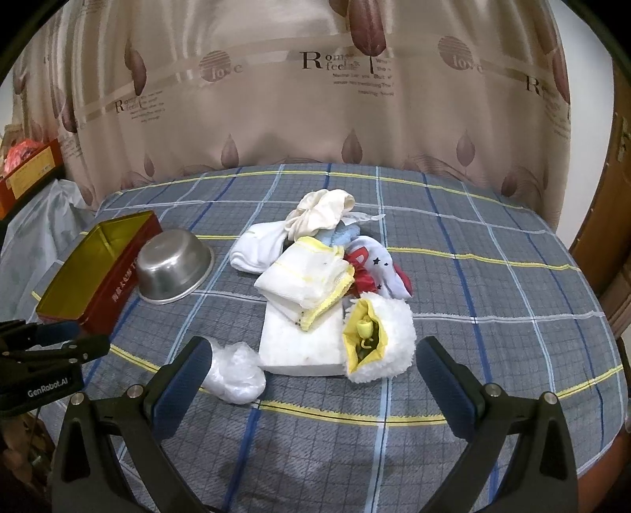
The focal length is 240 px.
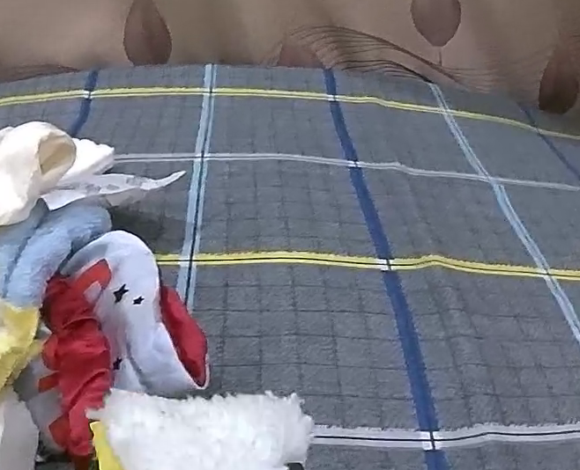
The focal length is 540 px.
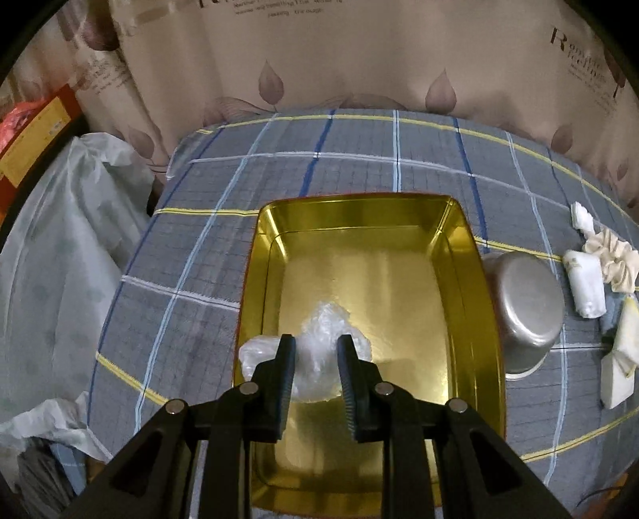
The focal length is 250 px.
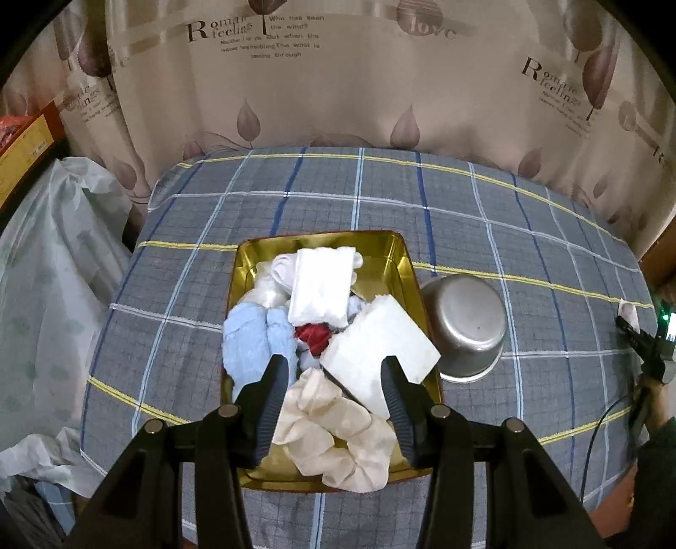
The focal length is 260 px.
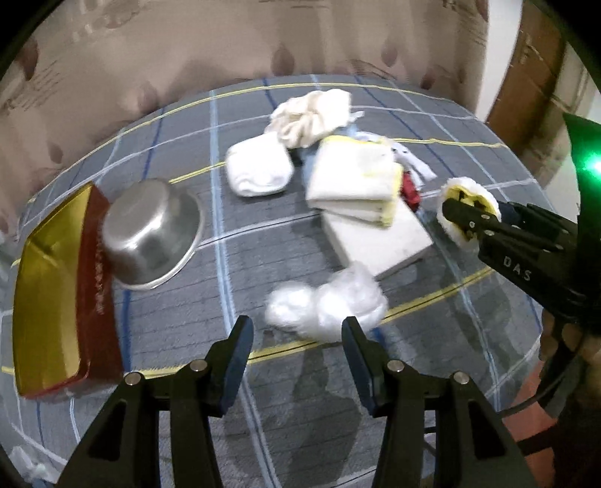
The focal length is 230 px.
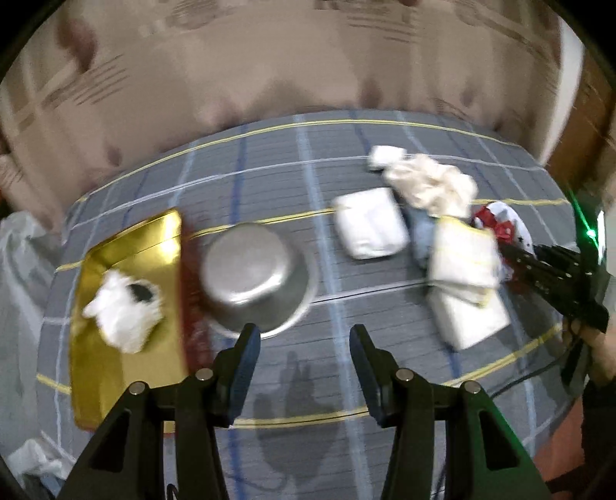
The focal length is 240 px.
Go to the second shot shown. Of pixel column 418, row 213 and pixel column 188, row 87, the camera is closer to pixel column 418, row 213.
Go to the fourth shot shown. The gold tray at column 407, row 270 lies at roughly 25.0 cm from the camera.
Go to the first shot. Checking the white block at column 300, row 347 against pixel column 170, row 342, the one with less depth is the white block at column 300, row 347.
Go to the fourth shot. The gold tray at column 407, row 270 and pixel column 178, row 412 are 27.9 cm apart.
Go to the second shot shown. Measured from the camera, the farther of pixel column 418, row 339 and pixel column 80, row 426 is pixel column 418, row 339.
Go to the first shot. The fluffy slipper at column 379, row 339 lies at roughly 15.0 cm from the camera.
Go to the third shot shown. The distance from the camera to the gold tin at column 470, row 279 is 16.5 cm.
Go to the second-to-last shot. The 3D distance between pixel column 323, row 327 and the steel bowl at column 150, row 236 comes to 15.7 cm.
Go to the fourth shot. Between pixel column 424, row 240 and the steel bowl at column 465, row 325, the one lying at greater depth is pixel column 424, row 240.
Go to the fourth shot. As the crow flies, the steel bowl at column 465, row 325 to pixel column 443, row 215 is 19.9 cm.
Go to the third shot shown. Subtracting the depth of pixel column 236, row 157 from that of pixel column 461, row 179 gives -7.2 cm.
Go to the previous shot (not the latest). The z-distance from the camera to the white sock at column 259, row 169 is 21.3 cm.
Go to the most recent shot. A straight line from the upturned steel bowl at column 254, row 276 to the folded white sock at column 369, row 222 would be 12.8 cm long.
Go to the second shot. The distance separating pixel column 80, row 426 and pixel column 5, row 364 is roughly 3.3 cm.
